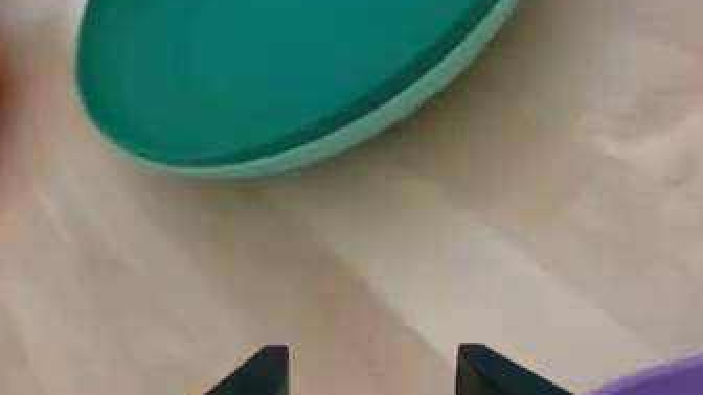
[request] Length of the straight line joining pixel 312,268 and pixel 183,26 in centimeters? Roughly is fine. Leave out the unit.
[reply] 17
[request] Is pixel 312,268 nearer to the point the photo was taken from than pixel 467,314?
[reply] no
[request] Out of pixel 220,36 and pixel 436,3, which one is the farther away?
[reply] pixel 220,36
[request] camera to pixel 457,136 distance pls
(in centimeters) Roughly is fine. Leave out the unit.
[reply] 28
